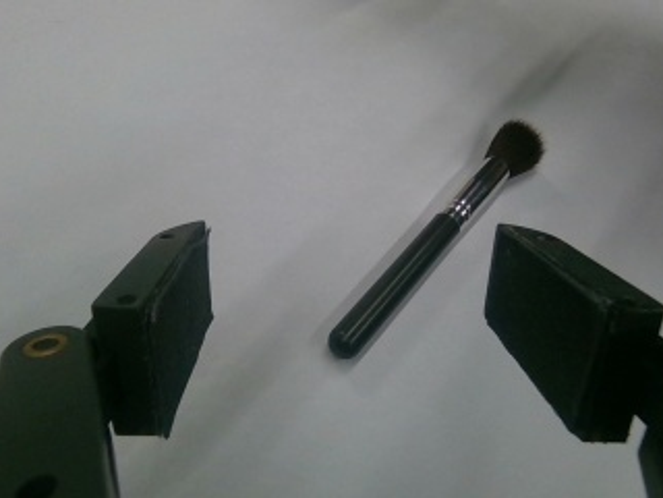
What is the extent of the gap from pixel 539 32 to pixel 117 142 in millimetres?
275

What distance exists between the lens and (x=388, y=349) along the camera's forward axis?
0.16m

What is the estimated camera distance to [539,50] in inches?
11.43

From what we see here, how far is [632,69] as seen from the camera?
304 mm

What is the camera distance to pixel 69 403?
56mm

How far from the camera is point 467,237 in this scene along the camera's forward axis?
0.20 meters

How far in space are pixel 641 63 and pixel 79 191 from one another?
0.35 metres

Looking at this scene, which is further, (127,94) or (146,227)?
(127,94)

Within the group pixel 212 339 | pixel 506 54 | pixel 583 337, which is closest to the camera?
pixel 583 337

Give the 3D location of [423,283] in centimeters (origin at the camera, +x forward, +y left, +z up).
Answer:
(17.9, -3.6, -1.3)

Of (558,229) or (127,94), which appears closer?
(127,94)

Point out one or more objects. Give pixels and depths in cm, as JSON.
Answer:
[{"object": "makeup brush", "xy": [429, 243], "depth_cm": 17.8}]

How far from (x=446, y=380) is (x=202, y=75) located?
0.17 metres

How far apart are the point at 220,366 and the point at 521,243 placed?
97 mm

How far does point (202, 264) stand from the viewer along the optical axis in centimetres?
9.6

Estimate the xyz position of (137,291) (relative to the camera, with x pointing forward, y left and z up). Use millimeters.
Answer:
(72, 32, -7)

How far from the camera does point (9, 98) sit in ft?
0.57

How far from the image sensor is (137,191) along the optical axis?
6.60 inches
